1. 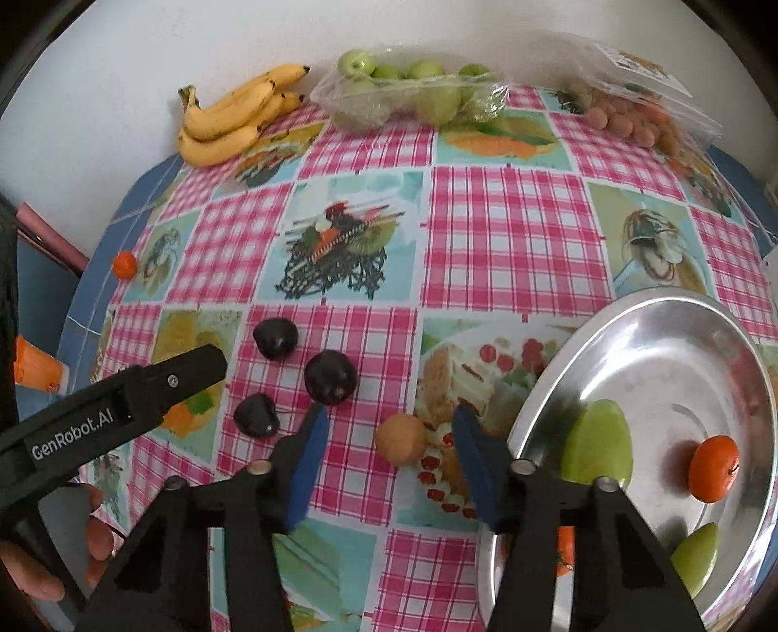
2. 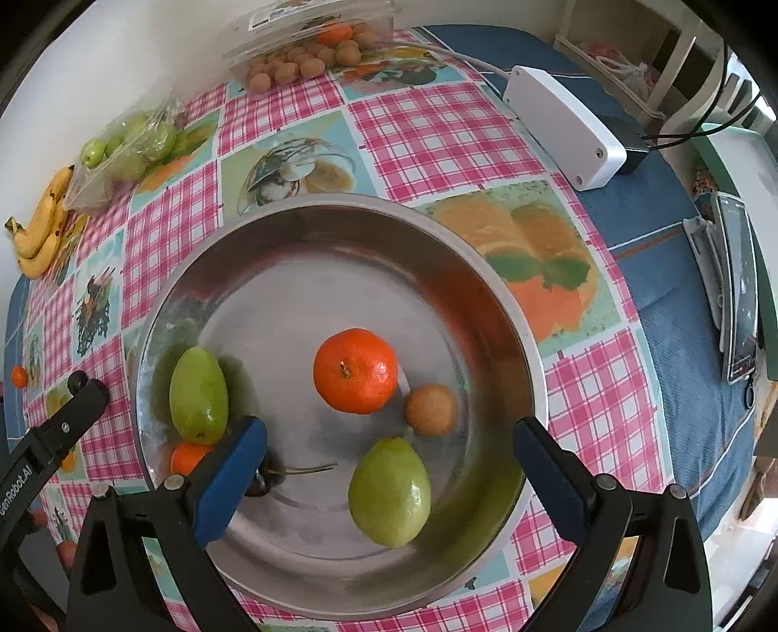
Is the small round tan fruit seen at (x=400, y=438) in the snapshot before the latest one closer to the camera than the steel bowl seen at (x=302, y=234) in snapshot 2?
yes
